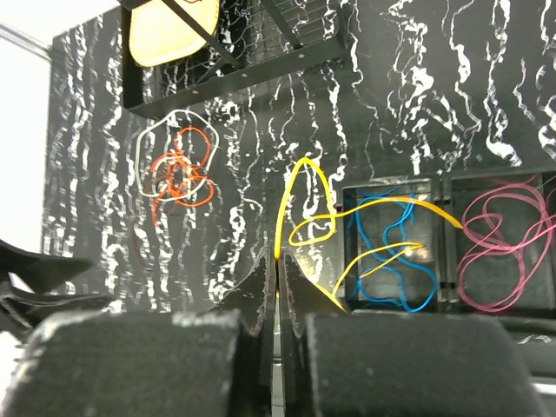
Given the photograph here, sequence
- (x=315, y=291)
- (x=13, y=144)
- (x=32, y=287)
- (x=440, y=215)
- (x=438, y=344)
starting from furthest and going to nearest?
(x=13, y=144)
(x=32, y=287)
(x=440, y=215)
(x=315, y=291)
(x=438, y=344)

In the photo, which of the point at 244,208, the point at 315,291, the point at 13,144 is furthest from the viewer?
the point at 13,144

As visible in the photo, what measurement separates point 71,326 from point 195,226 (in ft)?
1.92

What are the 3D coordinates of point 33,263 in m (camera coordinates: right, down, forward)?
(-0.316, 0.066, 0.429)

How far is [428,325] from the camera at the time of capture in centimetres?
3.4

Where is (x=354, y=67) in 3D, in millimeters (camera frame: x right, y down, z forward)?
(112, -220, 514)

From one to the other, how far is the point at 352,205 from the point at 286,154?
0.15m

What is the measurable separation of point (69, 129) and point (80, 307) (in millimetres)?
565

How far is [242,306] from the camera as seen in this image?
0.293 ft

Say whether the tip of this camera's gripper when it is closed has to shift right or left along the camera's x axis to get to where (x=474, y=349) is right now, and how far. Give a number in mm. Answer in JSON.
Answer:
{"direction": "right", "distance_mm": 20}

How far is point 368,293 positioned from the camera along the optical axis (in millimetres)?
468

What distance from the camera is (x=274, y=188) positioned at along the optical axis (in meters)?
0.55

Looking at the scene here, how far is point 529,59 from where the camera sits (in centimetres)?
42.0

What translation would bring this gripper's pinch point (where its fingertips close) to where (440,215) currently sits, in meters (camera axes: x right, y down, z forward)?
(0.176, -0.016, 0.222)

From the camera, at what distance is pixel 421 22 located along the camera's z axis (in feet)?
1.57

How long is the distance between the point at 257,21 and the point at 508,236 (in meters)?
0.52

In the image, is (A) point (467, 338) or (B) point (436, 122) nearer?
(A) point (467, 338)

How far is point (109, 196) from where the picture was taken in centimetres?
70.5

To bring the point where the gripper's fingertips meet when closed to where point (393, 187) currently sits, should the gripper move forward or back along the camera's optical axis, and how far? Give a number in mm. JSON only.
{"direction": "forward", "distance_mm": 256}

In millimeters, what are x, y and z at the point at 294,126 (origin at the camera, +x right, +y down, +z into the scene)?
(22, -137, 544)

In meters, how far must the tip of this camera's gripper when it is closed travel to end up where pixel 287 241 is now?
0.38

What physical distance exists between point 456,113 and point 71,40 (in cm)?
88.3

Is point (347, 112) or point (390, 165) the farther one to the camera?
point (347, 112)

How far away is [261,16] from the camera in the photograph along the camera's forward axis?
1.959ft

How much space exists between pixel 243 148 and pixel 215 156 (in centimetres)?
5.7

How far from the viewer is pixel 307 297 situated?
9.2cm

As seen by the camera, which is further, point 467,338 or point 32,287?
point 32,287
